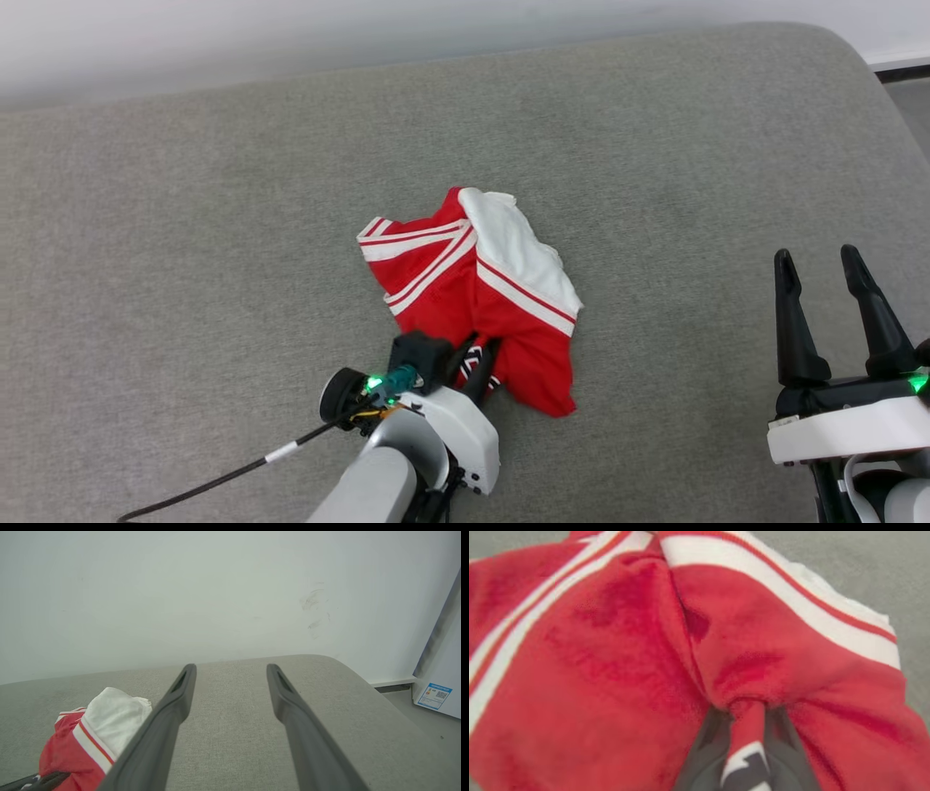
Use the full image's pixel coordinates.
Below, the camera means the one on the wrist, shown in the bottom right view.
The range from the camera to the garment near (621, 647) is 0.100 metres.
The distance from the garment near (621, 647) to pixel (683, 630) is 0.019 metres.
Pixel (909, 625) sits 0.216 metres from the camera.
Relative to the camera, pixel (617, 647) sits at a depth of 0.100 metres.
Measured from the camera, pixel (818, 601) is 0.109 metres away.
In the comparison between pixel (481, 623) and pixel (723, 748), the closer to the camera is pixel (723, 748).
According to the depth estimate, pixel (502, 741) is 0.098 metres from the camera.
